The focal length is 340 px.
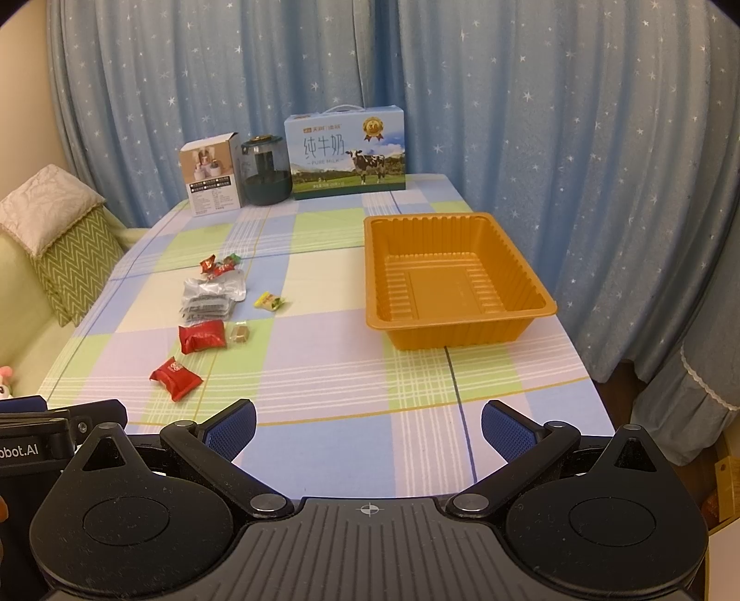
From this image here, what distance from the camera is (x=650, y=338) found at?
1087 mm

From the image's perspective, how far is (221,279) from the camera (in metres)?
0.509

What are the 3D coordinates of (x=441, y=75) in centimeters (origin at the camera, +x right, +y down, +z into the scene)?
(20.1, -66.8, 76.3)

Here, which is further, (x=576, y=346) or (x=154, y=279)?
(x=576, y=346)

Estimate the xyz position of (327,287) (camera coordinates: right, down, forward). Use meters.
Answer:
(-0.062, -0.050, 0.520)

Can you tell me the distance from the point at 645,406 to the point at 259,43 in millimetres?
1856

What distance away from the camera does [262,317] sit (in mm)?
476

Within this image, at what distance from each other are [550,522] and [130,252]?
2.919ft

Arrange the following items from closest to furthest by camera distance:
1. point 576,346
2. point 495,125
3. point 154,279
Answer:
point 154,279
point 495,125
point 576,346

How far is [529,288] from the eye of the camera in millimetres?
398

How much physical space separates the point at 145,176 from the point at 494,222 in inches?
55.42

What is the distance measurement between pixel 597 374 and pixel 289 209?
1.291 meters

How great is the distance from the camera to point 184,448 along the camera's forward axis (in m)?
0.073

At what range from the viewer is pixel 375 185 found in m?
0.797

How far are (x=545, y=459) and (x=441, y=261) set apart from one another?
50.7cm

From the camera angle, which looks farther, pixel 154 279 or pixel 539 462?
pixel 154 279

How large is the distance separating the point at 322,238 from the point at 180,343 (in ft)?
1.066

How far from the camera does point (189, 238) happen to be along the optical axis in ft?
2.277

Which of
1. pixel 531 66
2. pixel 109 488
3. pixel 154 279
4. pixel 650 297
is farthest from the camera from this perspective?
pixel 650 297

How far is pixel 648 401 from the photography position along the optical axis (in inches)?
39.61

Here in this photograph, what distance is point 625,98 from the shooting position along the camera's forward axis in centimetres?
63.4

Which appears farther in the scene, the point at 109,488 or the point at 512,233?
the point at 512,233

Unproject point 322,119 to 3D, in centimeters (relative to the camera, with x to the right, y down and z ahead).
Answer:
(-10.3, -45.1, 68.6)
